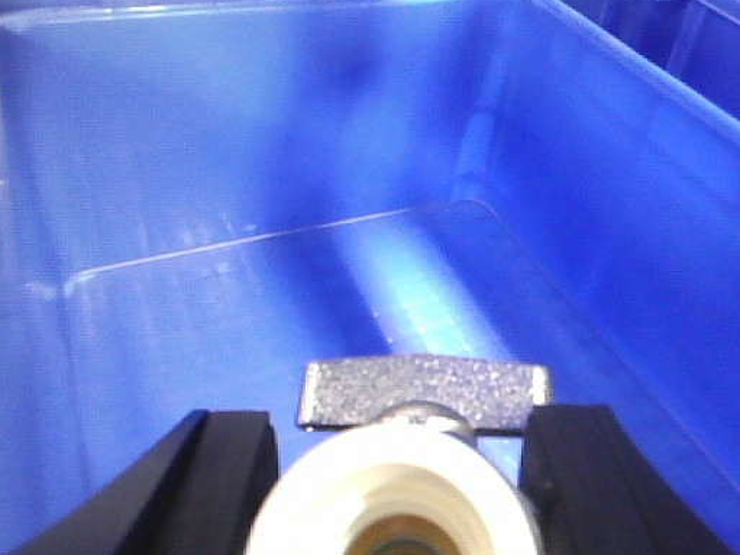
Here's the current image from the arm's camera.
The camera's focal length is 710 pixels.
the grey handle at (422, 394) depth from viewpoint (cm): 11.1
deeper object, the point at (278, 503) vs the blue box at (621, 180): blue box at (621, 180)
the point at (160, 213) vs the point at (532, 174) nearer camera: point at (160, 213)
depth of the point at (720, 384) (cm): 36.1
dist the point at (160, 213) to the grey handle at (422, 394) (cm): 33.8
viewer distance to the point at (400, 42) (cm): 43.7
